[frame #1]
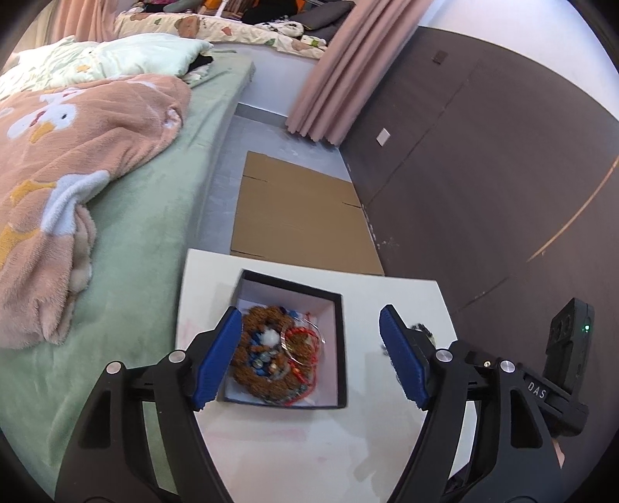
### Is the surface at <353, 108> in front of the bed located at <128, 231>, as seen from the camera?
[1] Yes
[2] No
[2]

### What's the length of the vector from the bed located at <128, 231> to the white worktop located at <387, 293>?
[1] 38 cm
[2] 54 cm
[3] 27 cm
[1]

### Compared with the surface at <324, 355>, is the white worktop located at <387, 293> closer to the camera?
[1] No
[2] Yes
[1]

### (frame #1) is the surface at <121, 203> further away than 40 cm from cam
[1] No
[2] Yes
[1]

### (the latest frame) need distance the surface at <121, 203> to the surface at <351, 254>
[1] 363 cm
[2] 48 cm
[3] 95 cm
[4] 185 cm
[3]

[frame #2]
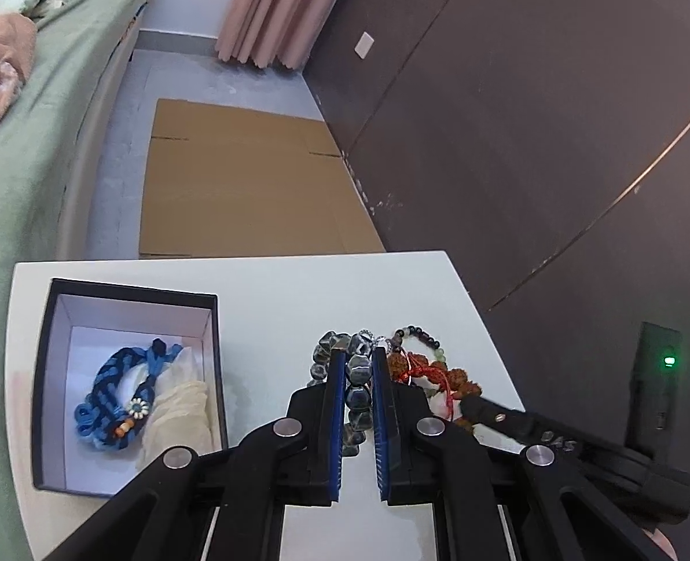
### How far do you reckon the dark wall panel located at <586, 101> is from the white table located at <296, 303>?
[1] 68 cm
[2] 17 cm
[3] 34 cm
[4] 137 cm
[1]

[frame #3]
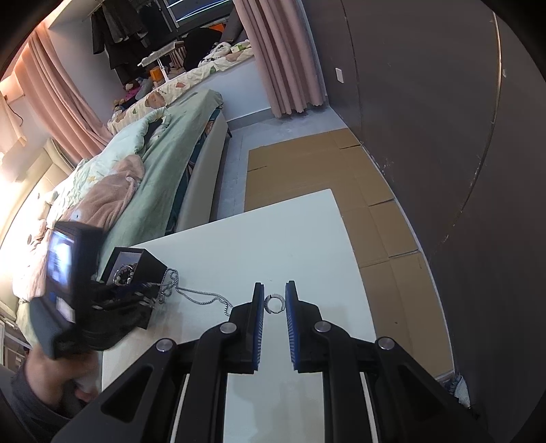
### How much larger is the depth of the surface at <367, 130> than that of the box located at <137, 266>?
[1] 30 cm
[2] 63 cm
[2]

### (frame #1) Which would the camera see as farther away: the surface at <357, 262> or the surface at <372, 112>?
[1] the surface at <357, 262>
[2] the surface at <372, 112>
[2]

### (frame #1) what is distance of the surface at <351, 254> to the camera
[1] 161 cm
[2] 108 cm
[2]

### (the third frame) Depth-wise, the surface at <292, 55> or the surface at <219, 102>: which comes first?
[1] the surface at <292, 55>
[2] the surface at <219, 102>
[1]

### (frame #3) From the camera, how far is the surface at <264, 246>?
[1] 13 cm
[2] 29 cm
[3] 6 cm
[2]

